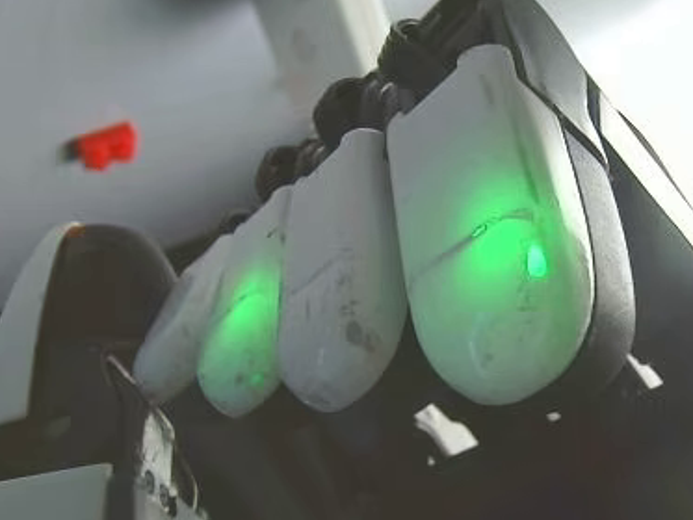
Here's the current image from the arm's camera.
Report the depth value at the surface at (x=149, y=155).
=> 49.5 cm.
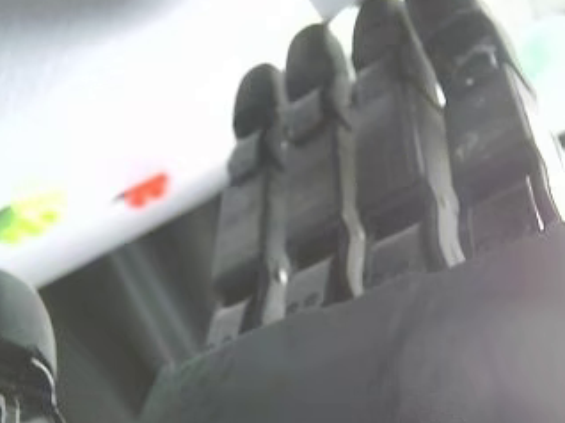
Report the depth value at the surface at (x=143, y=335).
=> 77.9 cm.
